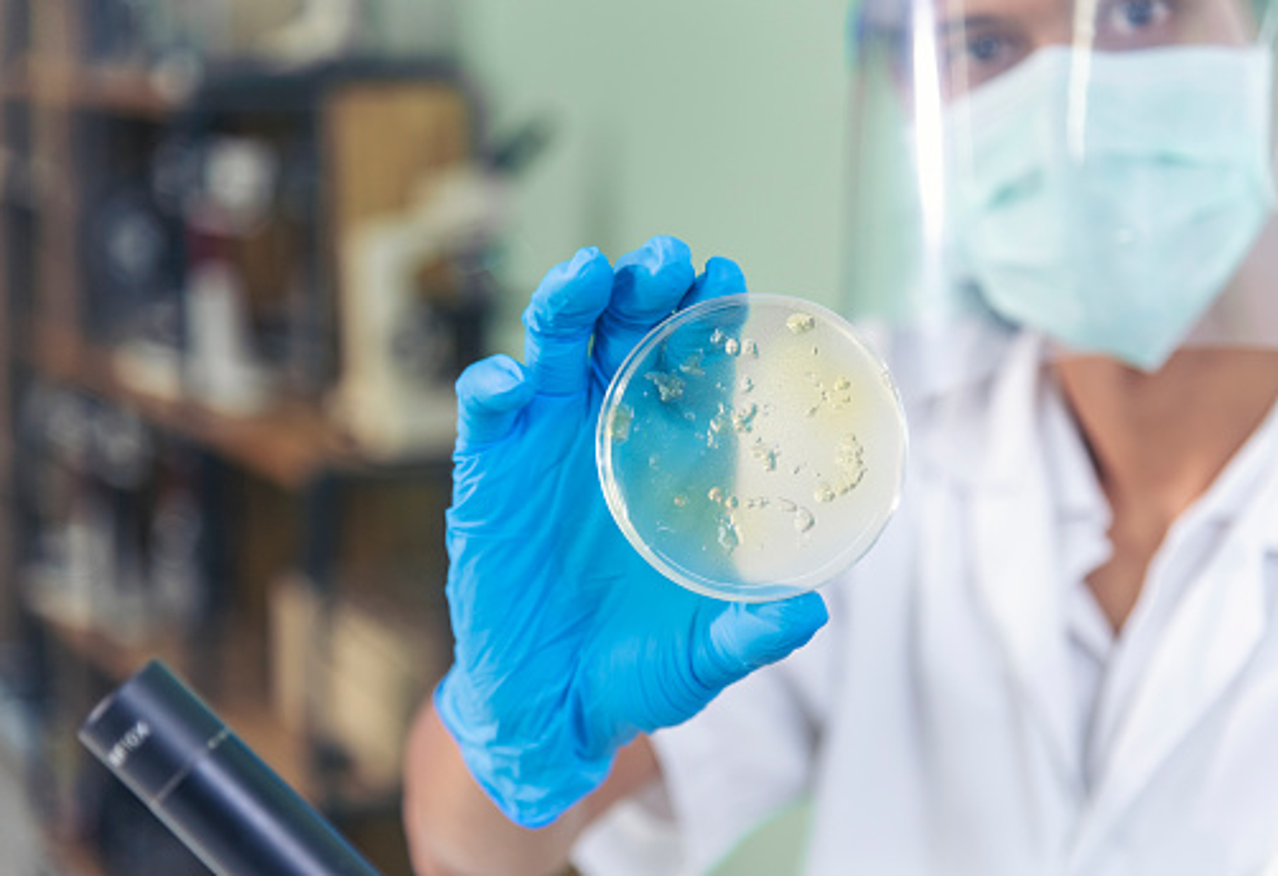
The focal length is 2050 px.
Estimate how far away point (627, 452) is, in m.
0.60
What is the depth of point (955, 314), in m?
0.79
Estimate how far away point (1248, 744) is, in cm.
69.3
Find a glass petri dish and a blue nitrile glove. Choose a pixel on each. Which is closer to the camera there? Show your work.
Glass petri dish: at (752, 446), depth ≈ 59.3 cm
Blue nitrile glove: at (574, 558), depth ≈ 67.4 cm
Compare the depths: 59.3 < 67.4
Answer: glass petri dish
